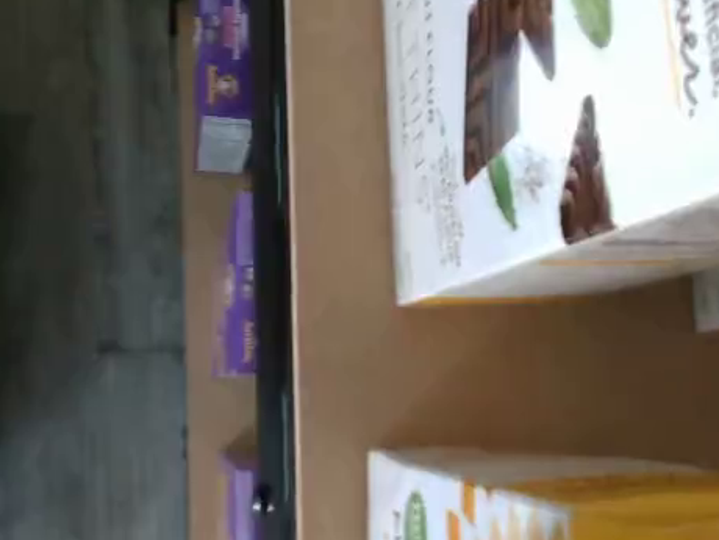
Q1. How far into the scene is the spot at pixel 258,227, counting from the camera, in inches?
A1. 12.6 in

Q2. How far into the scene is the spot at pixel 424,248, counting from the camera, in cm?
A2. 23.7 cm

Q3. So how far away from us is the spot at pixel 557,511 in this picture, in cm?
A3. 13.2 cm

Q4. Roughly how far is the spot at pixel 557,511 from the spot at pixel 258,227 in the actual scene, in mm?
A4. 203 mm

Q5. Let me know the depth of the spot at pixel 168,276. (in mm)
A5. 973 mm

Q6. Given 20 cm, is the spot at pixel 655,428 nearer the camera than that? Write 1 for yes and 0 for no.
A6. 0

